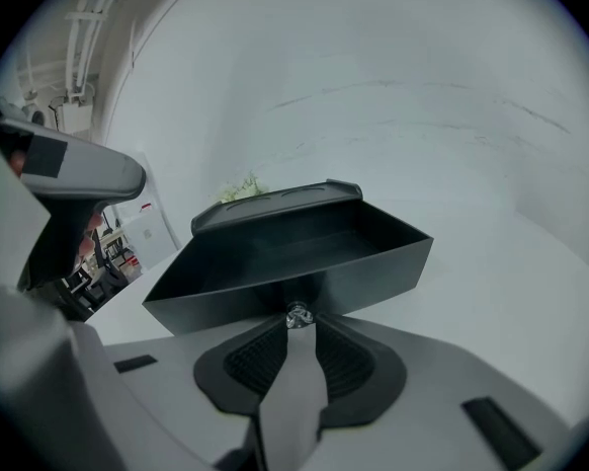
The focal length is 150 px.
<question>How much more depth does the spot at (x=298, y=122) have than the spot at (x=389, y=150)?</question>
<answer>~5.6 cm</answer>
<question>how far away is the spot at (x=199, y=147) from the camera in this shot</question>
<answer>~54.5 cm</answer>
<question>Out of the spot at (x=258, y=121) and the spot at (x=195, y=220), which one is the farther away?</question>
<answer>the spot at (x=258, y=121)</answer>
